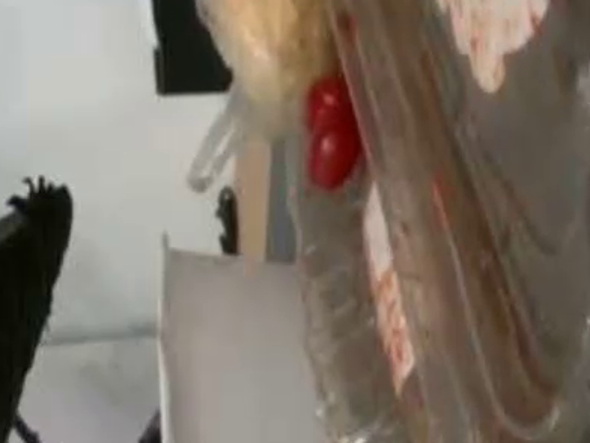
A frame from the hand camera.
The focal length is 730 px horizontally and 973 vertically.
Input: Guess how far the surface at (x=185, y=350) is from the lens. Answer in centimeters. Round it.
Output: Around 36 cm.
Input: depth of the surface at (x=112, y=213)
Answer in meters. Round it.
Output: Around 0.99 m.
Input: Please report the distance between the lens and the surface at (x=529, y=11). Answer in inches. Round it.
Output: Around 6 in.
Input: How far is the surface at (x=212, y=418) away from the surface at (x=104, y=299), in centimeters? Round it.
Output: Around 77 cm.
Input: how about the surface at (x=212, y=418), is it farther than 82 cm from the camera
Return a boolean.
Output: False
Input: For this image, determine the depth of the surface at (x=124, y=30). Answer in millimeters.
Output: Around 848 mm.
